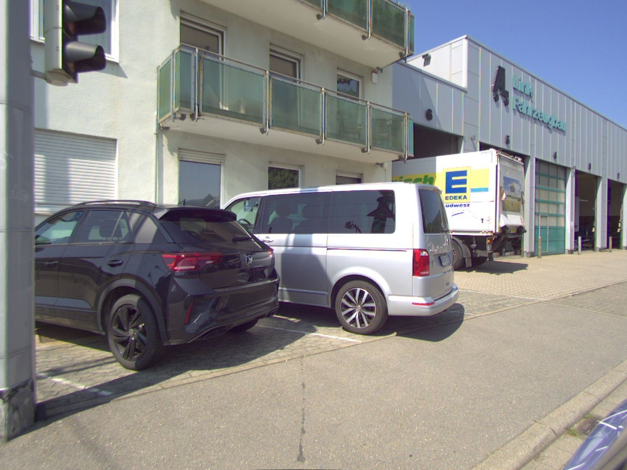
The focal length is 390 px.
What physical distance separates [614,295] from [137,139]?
10.7 metres

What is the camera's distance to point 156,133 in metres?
7.52

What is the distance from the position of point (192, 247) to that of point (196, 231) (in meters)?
0.35

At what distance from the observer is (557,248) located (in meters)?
21.5

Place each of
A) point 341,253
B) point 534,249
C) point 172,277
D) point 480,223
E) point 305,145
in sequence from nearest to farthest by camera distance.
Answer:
point 172,277 → point 341,253 → point 305,145 → point 480,223 → point 534,249

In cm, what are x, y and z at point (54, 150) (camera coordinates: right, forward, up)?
(-449, 657, 141)

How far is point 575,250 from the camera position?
22.8m

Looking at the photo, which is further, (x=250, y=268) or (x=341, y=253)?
(x=341, y=253)

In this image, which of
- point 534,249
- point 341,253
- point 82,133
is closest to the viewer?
point 341,253

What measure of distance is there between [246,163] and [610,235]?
34380 mm

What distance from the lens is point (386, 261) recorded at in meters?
4.84

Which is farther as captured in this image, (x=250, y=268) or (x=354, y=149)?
(x=354, y=149)

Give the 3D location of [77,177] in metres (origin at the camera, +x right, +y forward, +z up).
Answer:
(-4.23, 6.80, 0.99)

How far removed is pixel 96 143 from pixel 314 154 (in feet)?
16.8

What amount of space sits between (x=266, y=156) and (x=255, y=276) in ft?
19.1

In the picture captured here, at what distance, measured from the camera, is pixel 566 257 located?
18.9 m

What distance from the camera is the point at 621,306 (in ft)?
25.2

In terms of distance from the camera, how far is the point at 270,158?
30.6 ft

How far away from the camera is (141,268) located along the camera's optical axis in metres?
3.48

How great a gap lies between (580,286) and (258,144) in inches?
338

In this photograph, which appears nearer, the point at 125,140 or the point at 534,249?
the point at 125,140

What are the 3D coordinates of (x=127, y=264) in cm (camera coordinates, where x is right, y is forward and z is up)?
(-172, 352, -27)

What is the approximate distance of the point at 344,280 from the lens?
5406 millimetres
